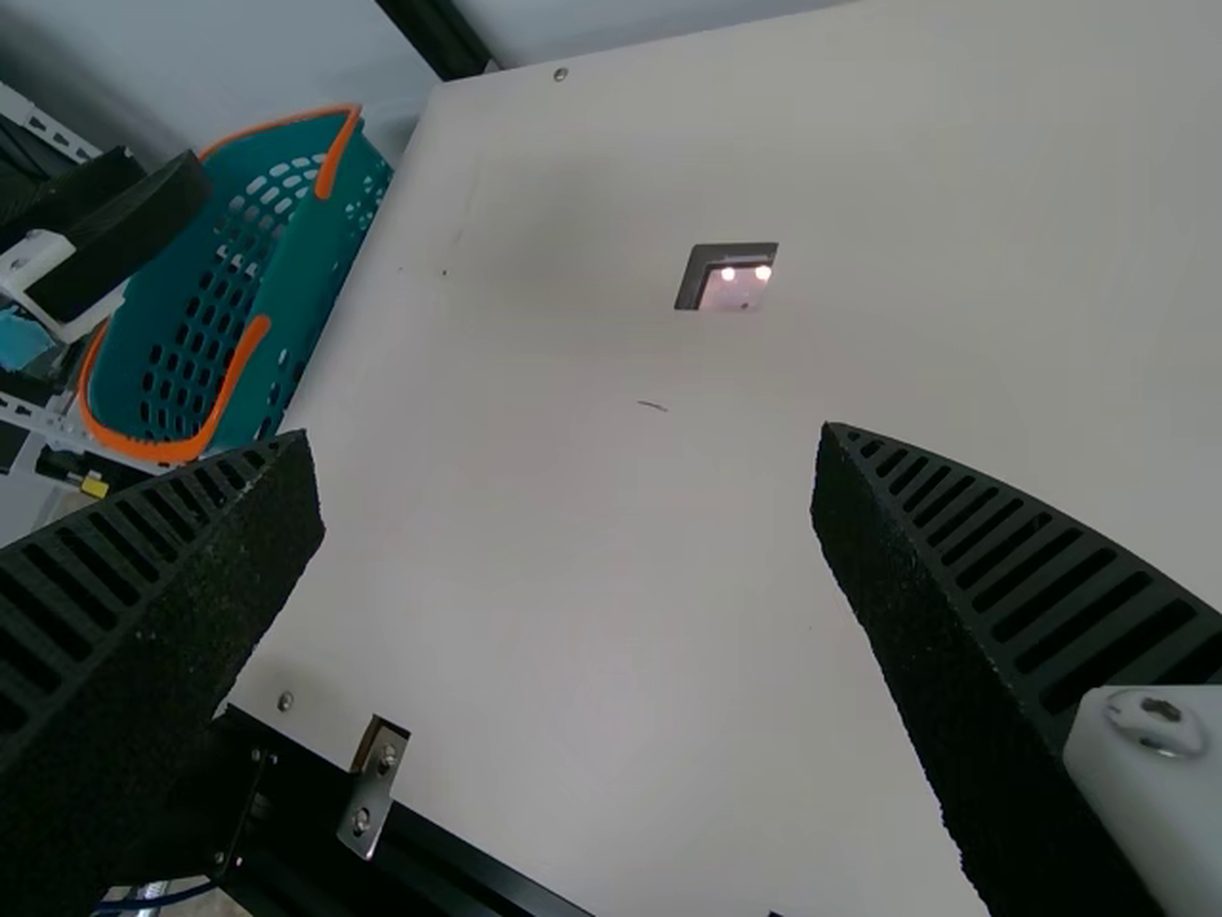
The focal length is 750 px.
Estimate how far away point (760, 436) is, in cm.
43.7
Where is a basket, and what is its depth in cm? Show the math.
Position in the image: (193, 371)
Opposite edges: (148, 461), (315, 111)
Span in pixels = sqrt((315 - 148)**2 + (461 - 111)**2) = 388 px
Physical span ~ 39.6 cm
Depth = focal length * physical span / span in pixels = 750 * 39.6 / 388 = 76.5 cm
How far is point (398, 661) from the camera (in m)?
0.510
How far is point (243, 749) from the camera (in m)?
0.549
